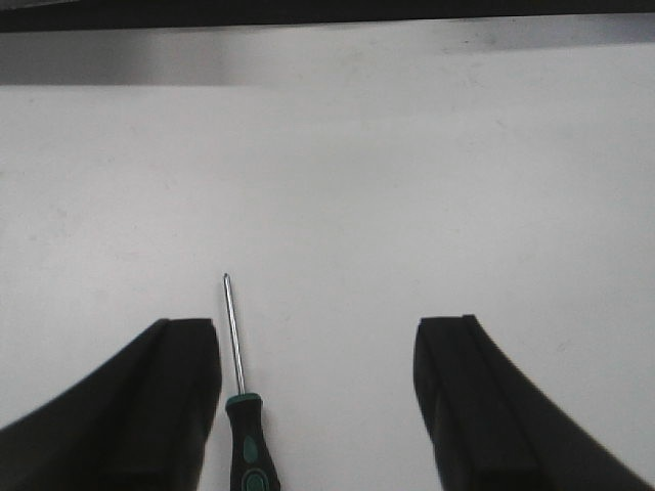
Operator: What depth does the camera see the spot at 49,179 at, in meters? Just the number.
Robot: 0.453
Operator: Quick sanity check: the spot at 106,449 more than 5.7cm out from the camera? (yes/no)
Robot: Yes
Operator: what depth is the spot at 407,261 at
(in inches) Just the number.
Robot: 17.5
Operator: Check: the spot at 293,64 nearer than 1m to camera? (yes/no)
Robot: Yes
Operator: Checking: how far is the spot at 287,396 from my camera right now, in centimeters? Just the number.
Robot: 37.4
